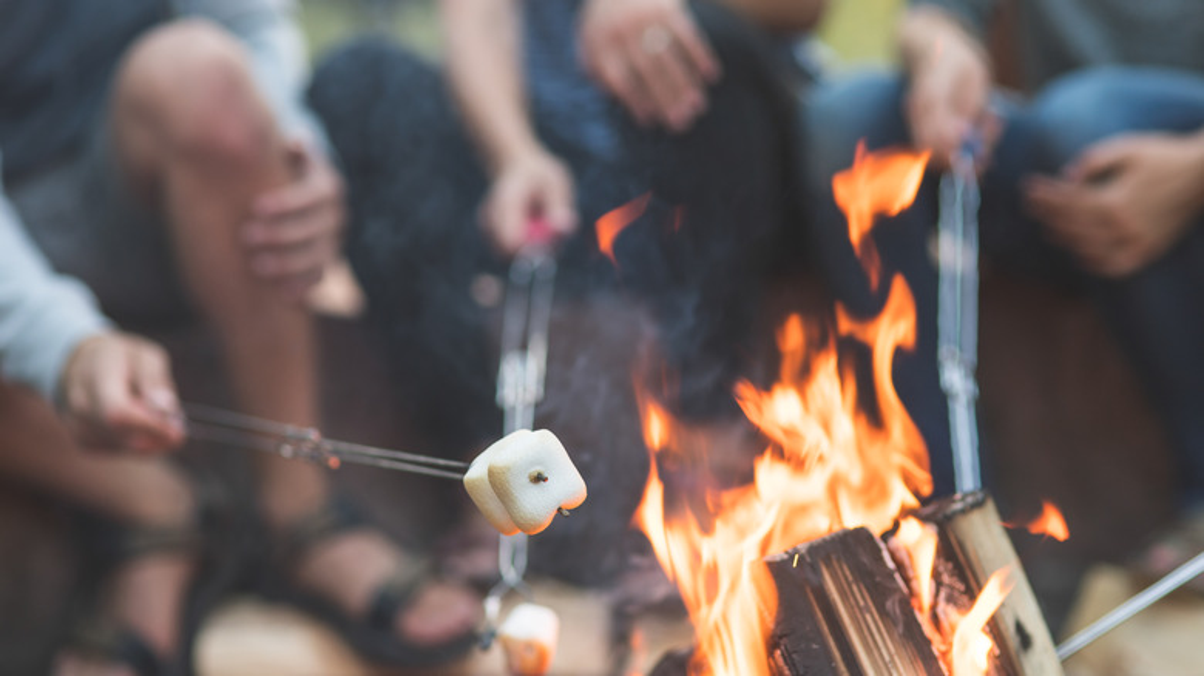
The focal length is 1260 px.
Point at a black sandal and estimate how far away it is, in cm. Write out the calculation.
Position in the image: (382, 604)
Edges: (280, 534), (448, 662)
Apparent size = sqrt((448 - 280)^2 + (662 - 534)^2) = 211 px
Physical size ≈ 20.8 cm
Depth = focal length * physical size / apparent size = 1260 * 20.8 / 211 = 124.2 cm
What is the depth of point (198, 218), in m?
1.249
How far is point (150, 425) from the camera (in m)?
1.061
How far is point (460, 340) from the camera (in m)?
1.334
